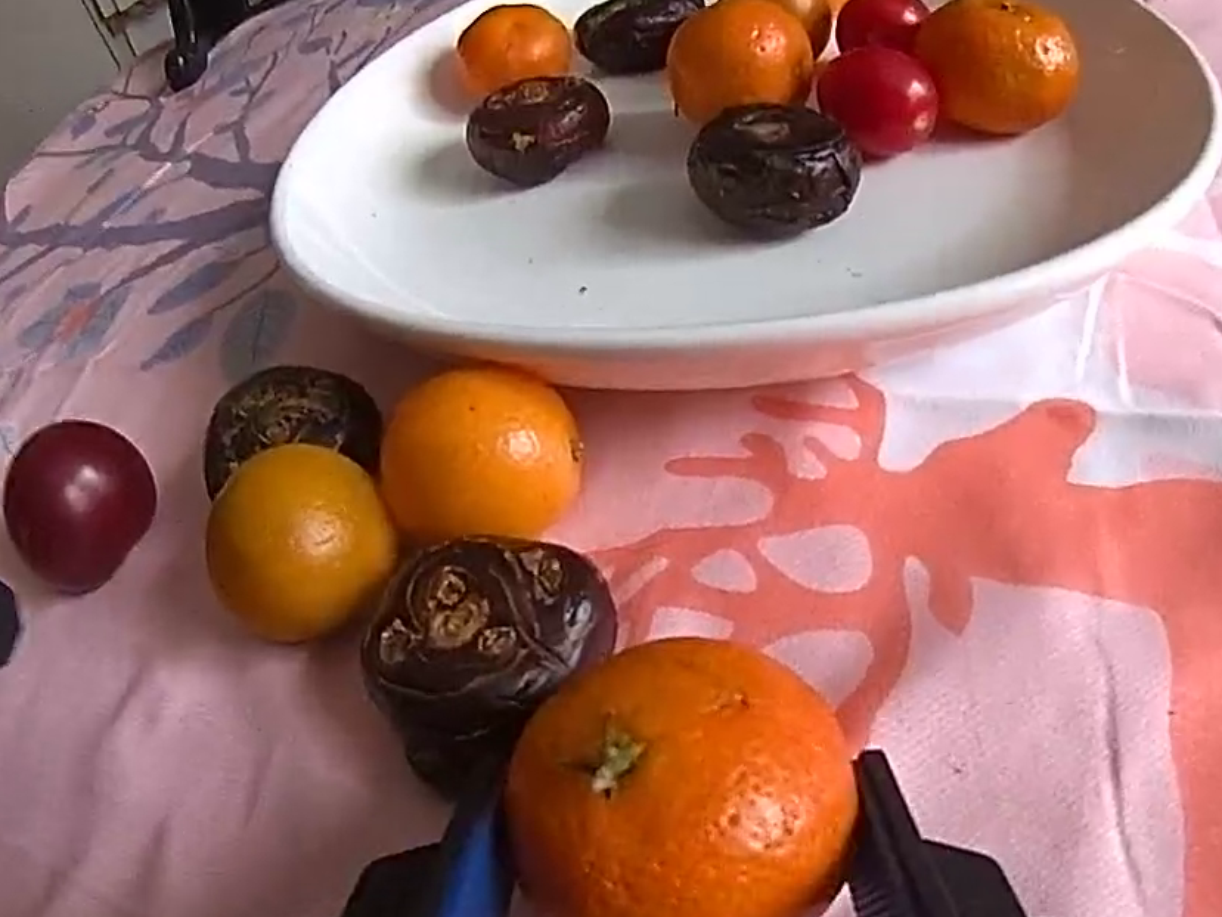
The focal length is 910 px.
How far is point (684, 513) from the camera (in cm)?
16.9
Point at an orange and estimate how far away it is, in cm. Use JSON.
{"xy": [679, 793], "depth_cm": 9.9}
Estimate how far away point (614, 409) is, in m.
0.189
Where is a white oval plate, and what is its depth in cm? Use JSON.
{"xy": [596, 279], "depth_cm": 20.6}
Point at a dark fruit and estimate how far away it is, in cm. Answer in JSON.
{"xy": [769, 166], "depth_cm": 18.7}
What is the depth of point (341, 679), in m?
0.159
